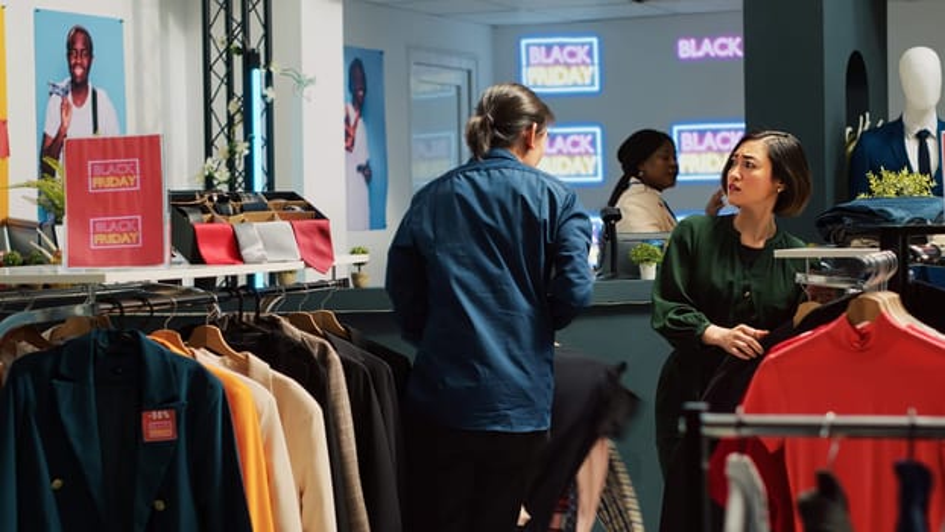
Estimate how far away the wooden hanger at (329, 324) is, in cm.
383.0
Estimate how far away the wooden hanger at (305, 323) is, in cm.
373.0
